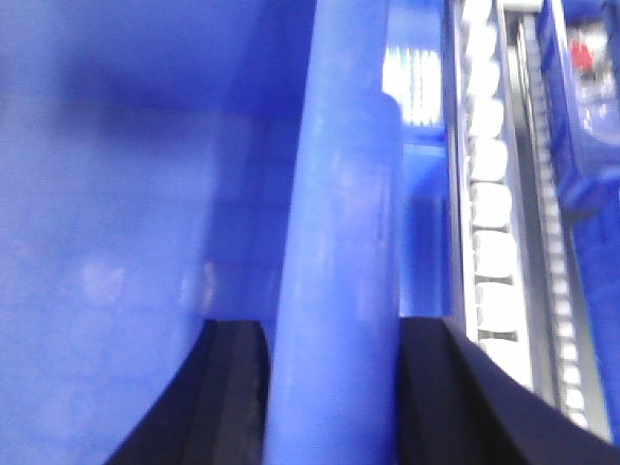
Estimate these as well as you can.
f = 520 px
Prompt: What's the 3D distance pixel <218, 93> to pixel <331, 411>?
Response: 23.0 cm

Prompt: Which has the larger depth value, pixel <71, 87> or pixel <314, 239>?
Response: pixel <71, 87>

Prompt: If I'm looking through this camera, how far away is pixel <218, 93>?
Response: 29.1 cm

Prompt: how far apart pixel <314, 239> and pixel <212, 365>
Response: 3.4 cm

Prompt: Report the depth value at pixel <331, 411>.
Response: 9.6 cm

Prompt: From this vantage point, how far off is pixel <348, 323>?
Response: 10.3 cm

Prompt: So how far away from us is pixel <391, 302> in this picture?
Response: 10.6 cm

